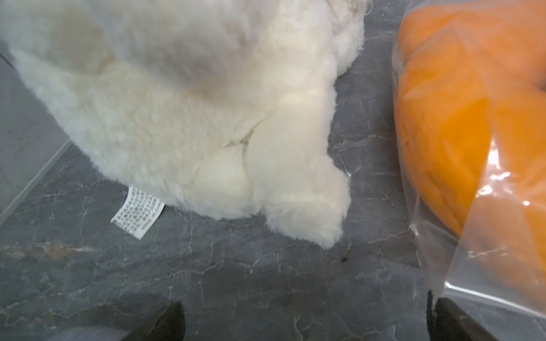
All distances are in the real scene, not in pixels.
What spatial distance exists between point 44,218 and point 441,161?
24.0 centimetres

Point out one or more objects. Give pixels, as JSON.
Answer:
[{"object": "white plush dog", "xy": [187, 86]}]

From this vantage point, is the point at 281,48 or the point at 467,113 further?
the point at 281,48

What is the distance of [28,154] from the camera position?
10.51 inches

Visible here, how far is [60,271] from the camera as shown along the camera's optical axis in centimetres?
16.3

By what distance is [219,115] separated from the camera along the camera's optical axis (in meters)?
0.132

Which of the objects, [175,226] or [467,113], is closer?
[467,113]

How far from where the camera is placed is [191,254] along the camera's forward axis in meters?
0.156

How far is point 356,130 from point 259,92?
0.092 meters

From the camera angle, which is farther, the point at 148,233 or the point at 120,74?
the point at 148,233

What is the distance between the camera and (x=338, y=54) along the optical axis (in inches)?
7.54

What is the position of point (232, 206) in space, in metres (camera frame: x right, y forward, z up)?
(-0.021, 0.142, -0.019)

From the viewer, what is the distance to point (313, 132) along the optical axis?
13.0 cm

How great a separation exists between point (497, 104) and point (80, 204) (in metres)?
0.249

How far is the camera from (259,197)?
127 mm

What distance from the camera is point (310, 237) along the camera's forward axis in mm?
119

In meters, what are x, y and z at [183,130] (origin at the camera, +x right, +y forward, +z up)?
(-0.042, 0.130, 0.018)

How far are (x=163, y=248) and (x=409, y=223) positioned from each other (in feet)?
0.488
